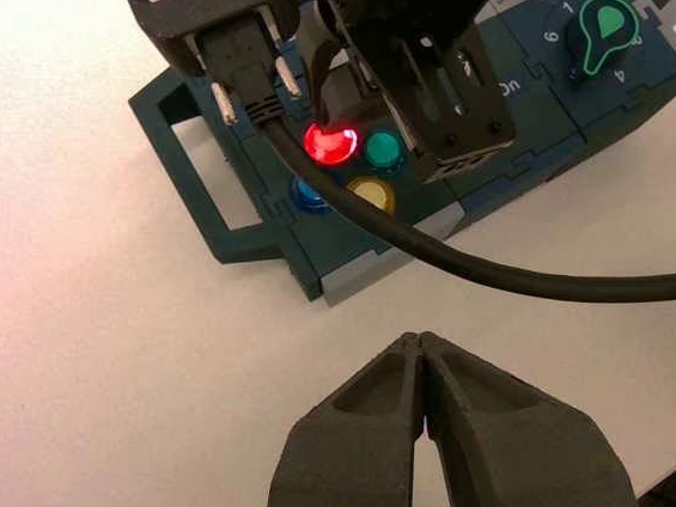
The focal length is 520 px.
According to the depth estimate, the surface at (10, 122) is 43.1 centimetres from the camera.
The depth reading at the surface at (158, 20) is 15.3 centimetres.
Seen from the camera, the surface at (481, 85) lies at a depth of 22.6 centimetres.
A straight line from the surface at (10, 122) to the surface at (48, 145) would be 3.6 centimetres long.
